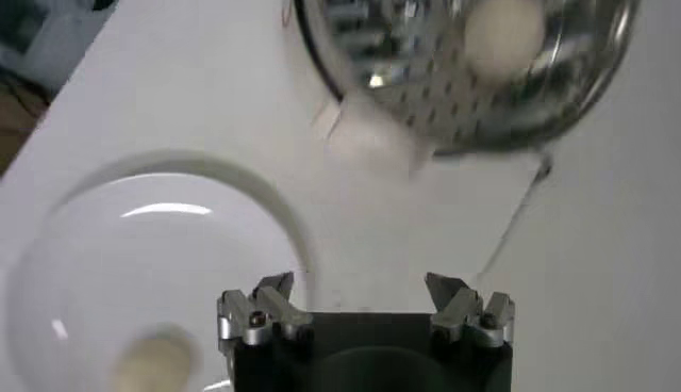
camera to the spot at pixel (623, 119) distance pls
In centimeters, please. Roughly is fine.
60 cm
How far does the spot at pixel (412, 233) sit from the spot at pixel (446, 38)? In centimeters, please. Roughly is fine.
27 cm
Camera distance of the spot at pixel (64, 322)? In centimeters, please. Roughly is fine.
39 cm
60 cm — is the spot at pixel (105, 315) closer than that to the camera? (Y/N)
Y
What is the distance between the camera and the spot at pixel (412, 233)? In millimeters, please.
512 mm
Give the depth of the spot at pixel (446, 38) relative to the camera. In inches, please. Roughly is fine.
13 in
